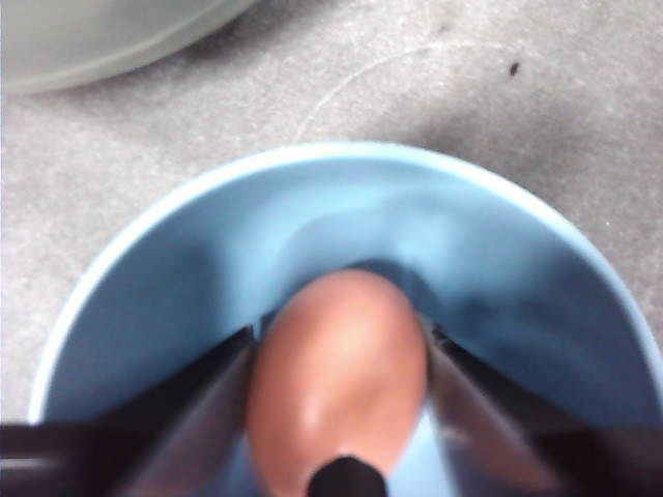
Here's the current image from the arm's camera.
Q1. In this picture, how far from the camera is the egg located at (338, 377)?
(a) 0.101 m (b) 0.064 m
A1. a

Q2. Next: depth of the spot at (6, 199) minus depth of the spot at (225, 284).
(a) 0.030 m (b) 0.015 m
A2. a

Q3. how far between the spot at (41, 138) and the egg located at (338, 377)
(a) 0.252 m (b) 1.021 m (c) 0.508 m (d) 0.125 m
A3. d

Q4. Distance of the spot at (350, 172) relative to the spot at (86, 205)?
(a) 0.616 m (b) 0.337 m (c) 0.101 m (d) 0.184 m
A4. c

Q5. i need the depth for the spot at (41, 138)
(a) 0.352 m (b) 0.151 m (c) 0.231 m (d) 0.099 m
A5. b

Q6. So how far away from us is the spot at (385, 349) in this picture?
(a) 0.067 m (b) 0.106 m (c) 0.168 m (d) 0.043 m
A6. b

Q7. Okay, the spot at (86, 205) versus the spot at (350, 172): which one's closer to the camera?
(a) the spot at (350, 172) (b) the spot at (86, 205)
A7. a

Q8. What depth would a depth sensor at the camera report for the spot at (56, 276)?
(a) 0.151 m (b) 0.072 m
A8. a

